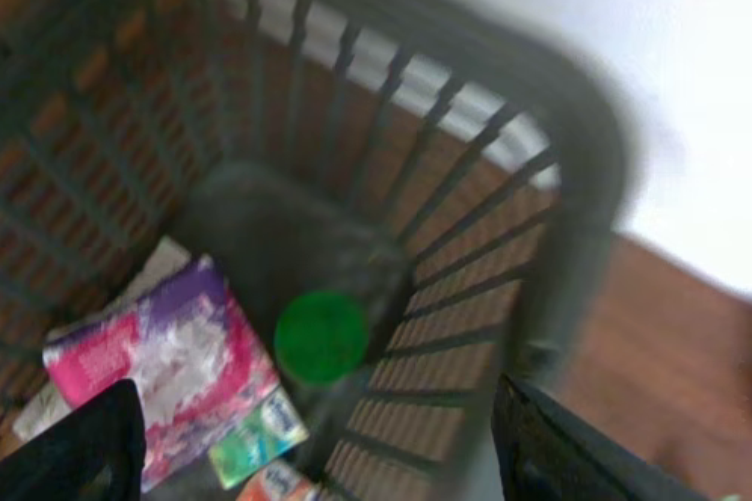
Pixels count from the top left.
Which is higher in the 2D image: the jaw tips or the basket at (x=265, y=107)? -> The basket at (x=265, y=107).
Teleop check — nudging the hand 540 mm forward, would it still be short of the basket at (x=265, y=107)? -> No.
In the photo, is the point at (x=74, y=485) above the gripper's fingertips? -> No.
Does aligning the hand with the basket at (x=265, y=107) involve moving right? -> No.
